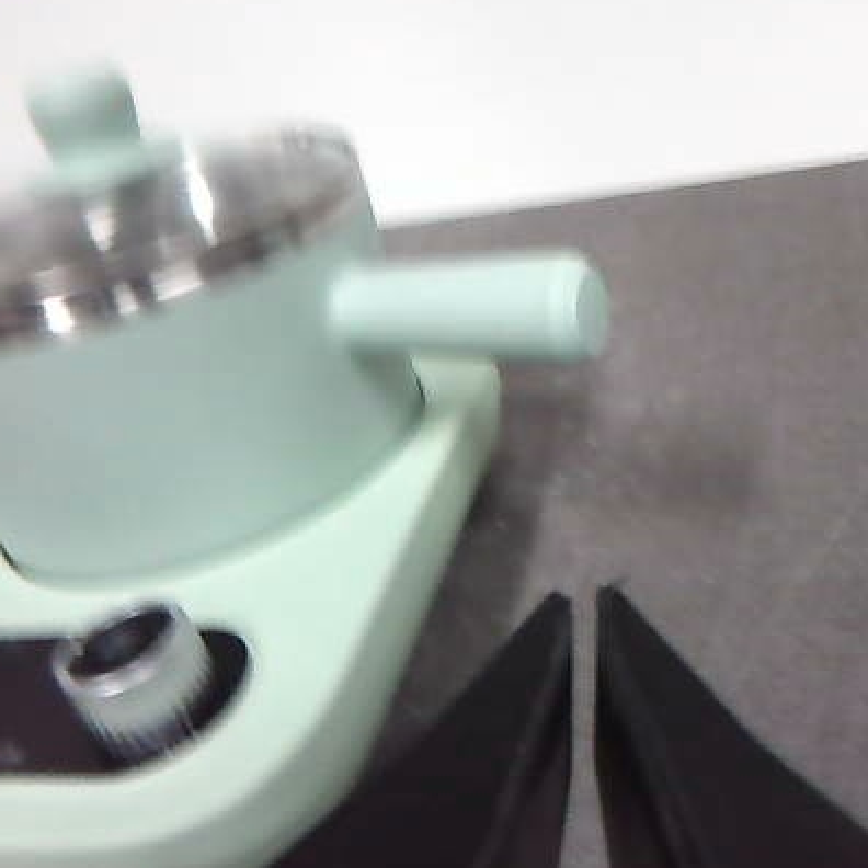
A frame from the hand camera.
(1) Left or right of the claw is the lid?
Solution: left
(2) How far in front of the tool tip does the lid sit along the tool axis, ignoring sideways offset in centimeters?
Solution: 18.4 cm
